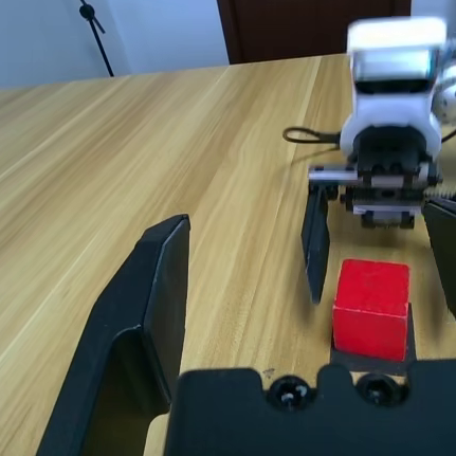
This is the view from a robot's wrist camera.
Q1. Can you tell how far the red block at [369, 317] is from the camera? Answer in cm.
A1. Around 22.9 cm.

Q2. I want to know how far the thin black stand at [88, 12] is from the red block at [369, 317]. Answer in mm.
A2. It comes to 1933 mm.

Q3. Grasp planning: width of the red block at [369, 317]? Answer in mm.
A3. That'd be about 39 mm.

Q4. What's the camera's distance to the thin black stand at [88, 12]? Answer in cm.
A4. Around 175.6 cm.

